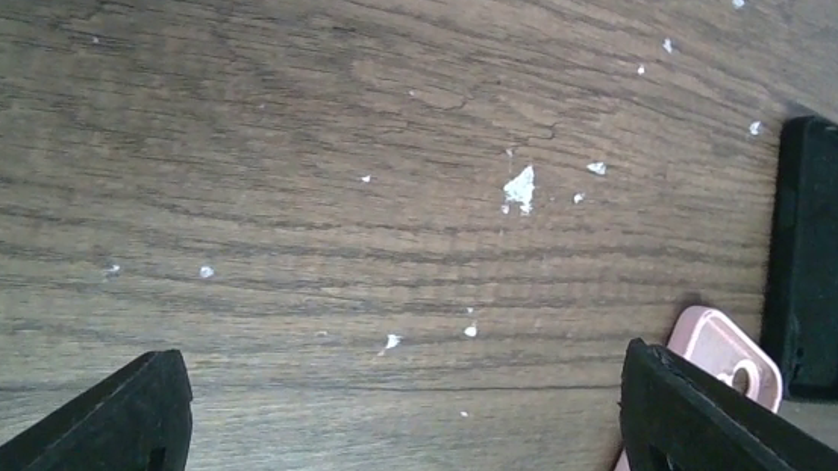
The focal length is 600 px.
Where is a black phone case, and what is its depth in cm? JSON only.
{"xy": [811, 336], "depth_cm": 32.1}
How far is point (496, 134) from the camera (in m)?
0.23
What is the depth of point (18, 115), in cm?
15.6
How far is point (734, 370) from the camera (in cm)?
29.1
